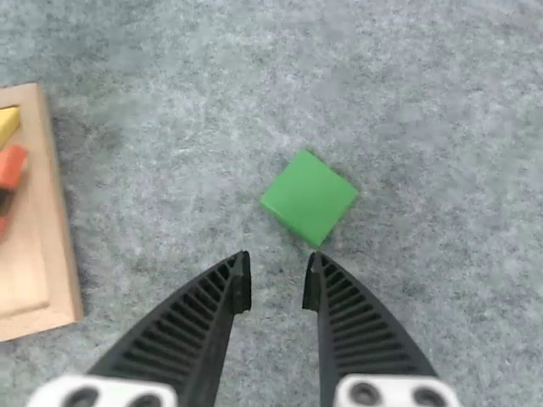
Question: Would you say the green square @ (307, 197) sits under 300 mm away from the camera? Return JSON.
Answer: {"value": true}

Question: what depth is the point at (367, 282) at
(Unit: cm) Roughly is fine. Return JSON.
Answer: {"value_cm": 19}

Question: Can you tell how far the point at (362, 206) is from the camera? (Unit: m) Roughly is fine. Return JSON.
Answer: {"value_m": 0.20}

